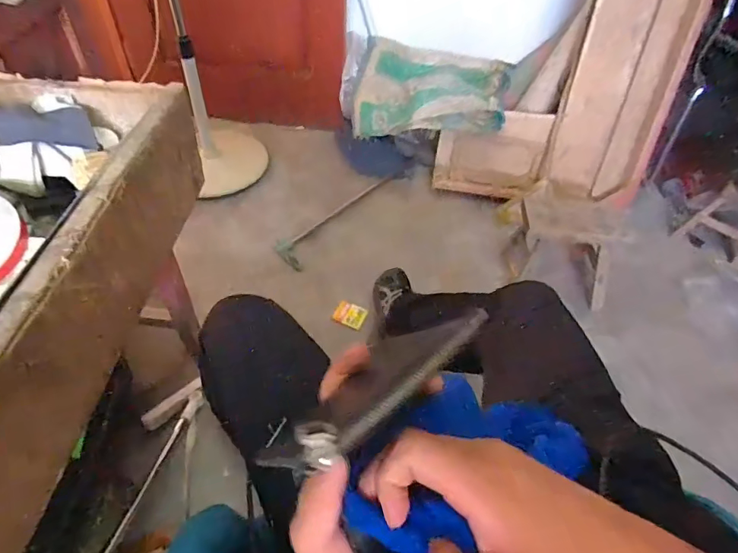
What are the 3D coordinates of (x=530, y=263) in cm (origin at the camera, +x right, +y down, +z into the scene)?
(41.0, -3.1, 121.8)

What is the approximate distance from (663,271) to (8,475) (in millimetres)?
1624

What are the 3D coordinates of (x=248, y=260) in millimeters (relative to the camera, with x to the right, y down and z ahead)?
(-350, -45, 1337)

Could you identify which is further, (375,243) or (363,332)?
(375,243)

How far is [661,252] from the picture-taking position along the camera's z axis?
147.1 cm

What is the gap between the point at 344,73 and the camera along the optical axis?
5.248 feet

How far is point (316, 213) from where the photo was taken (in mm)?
1536

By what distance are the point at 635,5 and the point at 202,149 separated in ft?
4.413

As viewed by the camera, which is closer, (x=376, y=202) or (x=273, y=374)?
(x=273, y=374)

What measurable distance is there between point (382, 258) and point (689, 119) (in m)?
1.006

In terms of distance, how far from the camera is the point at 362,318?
47.16 inches

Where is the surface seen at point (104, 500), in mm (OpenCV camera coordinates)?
(-514, 436, 866)

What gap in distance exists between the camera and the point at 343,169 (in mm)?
1675

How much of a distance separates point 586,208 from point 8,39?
1.209 metres

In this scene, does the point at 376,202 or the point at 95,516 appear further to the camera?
the point at 376,202

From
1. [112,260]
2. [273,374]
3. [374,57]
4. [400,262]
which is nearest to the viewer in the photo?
[112,260]

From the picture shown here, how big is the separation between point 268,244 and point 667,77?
1.192 metres

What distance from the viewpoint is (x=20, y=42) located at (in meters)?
0.499

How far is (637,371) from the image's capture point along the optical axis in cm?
115.7

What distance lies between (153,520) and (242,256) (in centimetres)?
72.5

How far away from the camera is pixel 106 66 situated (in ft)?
5.473

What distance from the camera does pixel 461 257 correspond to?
56.95 inches

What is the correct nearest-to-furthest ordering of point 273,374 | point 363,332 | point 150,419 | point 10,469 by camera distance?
point 10,469 → point 273,374 → point 150,419 → point 363,332
